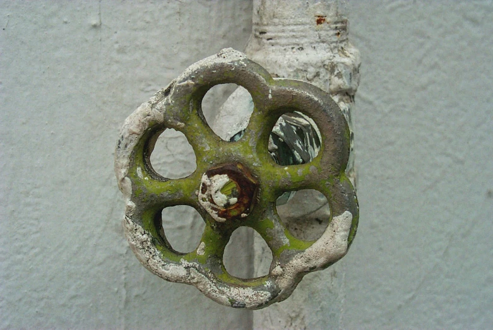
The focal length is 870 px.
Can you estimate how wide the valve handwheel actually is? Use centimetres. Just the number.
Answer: 6.0
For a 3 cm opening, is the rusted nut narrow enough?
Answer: yes
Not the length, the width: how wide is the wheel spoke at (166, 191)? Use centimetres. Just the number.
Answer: 0.6
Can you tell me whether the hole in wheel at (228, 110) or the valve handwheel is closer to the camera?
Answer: valve handwheel
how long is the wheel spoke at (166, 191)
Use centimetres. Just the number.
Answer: 1.6
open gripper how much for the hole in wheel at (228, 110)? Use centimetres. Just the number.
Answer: 1.4
